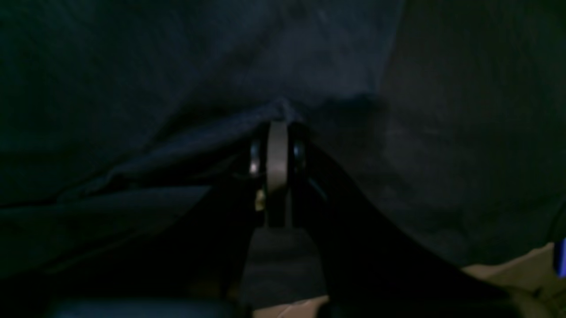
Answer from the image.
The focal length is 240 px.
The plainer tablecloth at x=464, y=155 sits 6.2 in from the camera.
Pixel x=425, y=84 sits 5.5 in from the camera.
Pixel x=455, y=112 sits 5.8 in from the camera.
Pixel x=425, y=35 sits 5.1 in from the camera.
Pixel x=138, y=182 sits 5.6 in from the camera.
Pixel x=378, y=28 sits 5.0 in from the camera.
